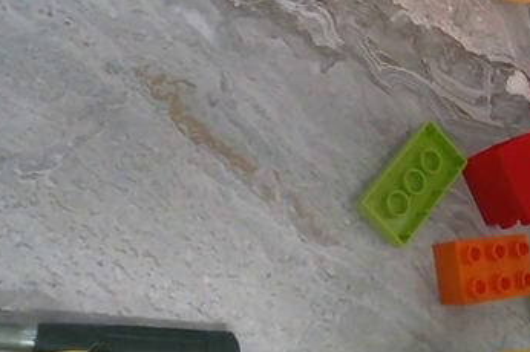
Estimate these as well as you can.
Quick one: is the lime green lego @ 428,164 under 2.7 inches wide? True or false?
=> true
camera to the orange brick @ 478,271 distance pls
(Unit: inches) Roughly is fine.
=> 12
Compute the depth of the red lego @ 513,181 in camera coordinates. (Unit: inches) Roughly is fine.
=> 12
